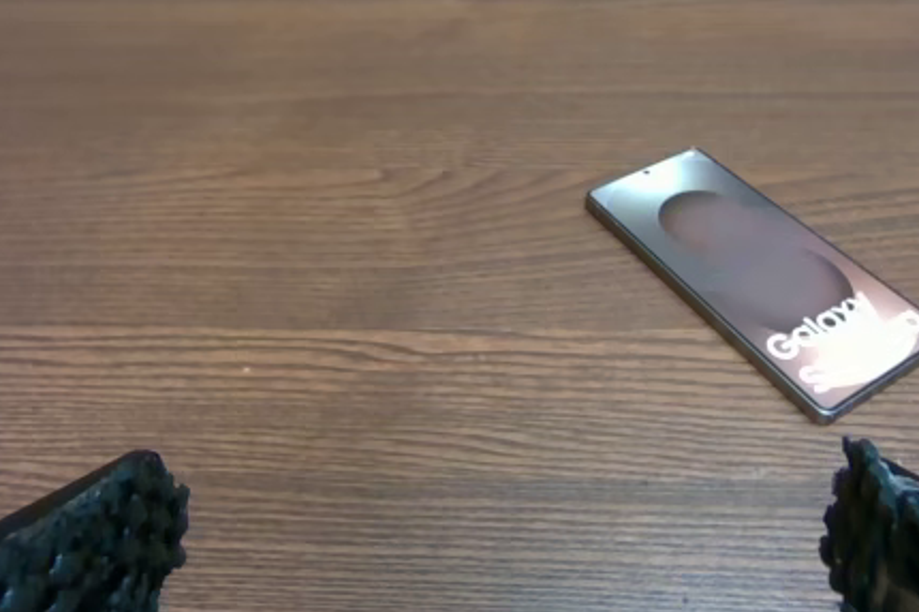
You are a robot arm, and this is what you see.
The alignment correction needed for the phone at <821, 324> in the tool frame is 13.3 centimeters to the right and 9.1 centimeters down.
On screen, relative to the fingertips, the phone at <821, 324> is higher.
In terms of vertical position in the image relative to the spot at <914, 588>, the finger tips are further up.
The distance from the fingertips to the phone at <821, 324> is 24.3 centimeters.
